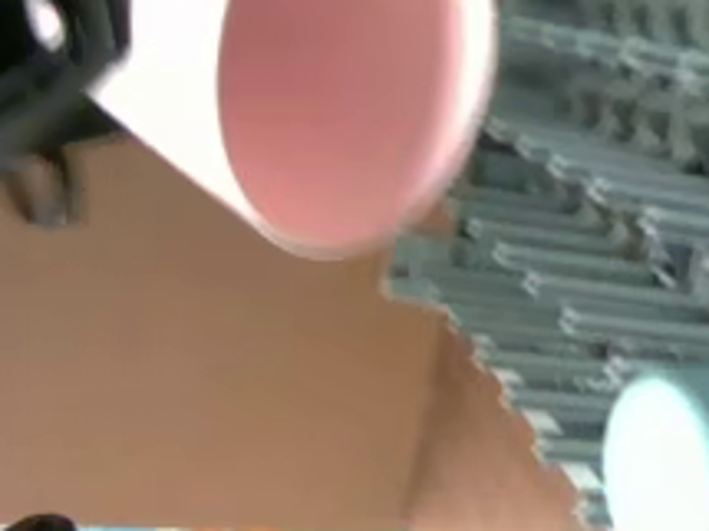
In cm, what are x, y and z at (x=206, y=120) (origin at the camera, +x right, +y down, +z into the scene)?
(-2.8, -2.9, 22.1)

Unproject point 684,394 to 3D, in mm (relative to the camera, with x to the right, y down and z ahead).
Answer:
(92, 37, 292)

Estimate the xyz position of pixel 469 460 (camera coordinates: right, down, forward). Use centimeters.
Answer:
(8.9, 14.5, 81.7)

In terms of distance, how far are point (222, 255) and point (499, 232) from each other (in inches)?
14.95

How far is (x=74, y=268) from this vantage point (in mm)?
889

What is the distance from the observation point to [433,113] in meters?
0.242

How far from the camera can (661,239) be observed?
50.0 centimetres

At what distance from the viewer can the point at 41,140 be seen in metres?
0.267

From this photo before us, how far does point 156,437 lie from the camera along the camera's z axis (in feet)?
3.025

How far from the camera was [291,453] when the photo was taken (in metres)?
0.933

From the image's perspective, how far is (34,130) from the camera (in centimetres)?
25.0

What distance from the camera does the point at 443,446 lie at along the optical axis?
89.1cm

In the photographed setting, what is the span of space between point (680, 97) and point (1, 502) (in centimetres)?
65.4

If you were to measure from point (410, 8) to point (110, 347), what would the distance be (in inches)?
27.51

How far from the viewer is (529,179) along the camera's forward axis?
0.662m
